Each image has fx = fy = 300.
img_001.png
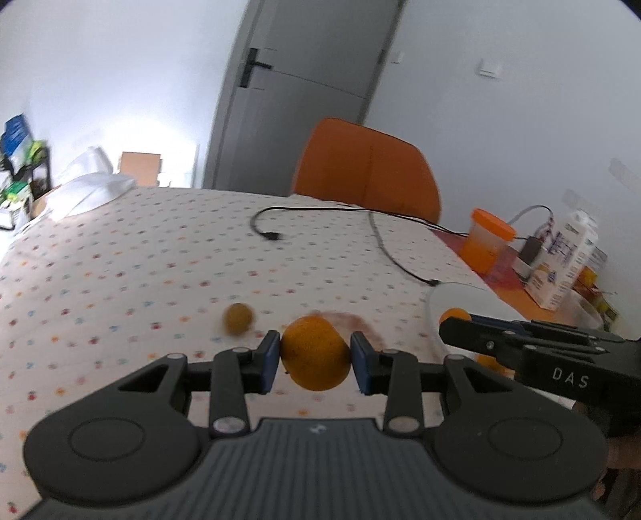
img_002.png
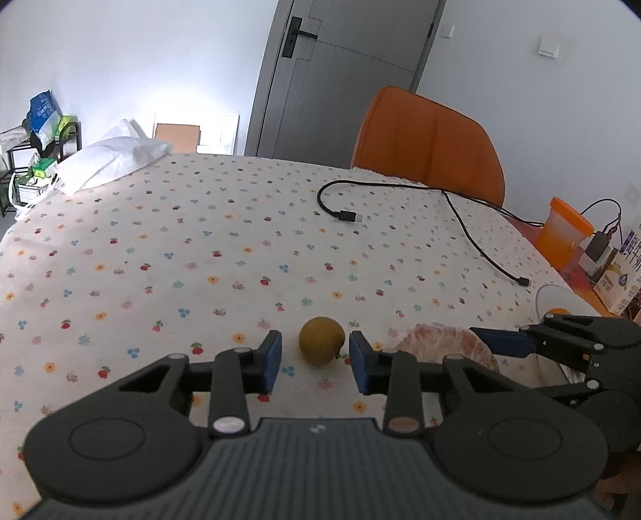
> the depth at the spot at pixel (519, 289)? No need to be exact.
Its depth is about 30 cm.
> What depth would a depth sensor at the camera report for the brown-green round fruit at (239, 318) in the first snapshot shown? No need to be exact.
Estimated at 23 cm.
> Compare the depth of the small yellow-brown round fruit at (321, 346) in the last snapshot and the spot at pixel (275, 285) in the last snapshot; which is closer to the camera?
Pretty sure it's the small yellow-brown round fruit at (321, 346) in the last snapshot.
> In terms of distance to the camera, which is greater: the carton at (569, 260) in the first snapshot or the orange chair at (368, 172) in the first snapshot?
The orange chair is the more distant one.
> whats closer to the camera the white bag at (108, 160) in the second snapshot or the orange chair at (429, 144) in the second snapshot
The white bag is closer.
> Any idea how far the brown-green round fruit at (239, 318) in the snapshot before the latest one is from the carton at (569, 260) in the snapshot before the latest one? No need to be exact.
My estimate is 61 cm.
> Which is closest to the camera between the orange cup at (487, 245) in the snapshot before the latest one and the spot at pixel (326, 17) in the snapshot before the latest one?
Closer: the orange cup at (487, 245) in the snapshot before the latest one
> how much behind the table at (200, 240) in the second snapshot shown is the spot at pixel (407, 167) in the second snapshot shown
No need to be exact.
Estimated 43 cm.
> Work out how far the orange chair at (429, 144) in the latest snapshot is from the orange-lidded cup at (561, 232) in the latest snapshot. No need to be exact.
Straight line: 41 cm.
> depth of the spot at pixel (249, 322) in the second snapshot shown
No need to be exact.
Roughly 18 cm from the viewpoint.
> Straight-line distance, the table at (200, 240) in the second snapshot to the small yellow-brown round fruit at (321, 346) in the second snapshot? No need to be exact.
Close to 13 cm.
